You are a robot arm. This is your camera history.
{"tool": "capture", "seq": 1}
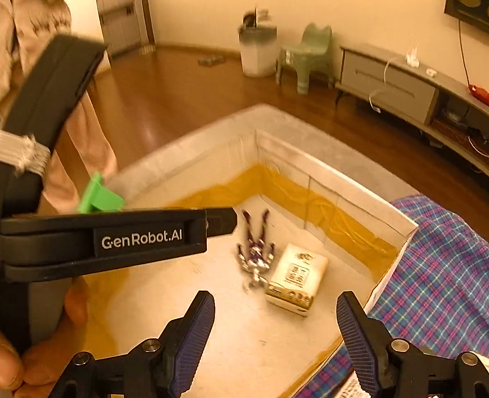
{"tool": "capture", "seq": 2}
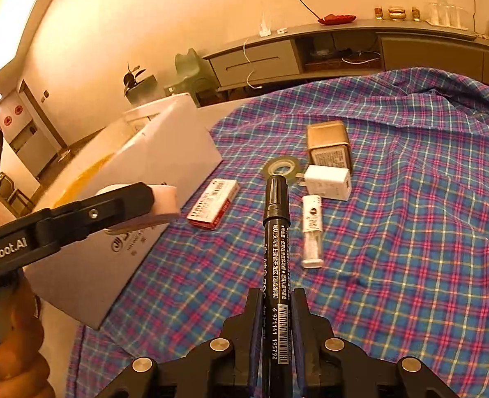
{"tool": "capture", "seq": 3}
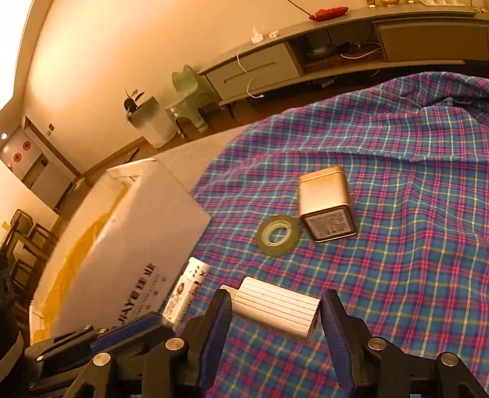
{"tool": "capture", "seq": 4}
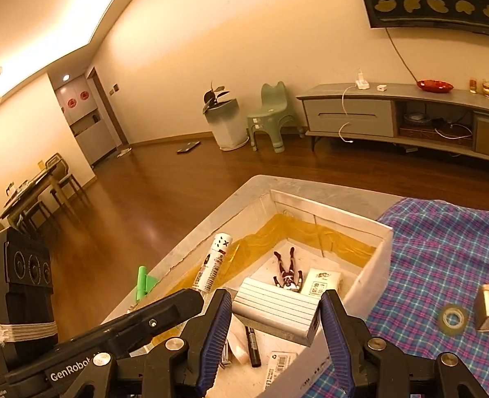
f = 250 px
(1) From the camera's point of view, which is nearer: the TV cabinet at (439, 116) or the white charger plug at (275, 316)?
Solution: the white charger plug
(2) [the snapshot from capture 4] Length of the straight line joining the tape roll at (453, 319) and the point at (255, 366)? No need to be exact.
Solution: 29 centimetres
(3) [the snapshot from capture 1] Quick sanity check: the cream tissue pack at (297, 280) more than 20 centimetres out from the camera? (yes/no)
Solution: yes
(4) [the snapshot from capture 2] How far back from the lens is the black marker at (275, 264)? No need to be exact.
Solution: 12 centimetres
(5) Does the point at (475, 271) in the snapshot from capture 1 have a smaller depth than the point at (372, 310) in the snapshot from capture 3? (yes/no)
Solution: no
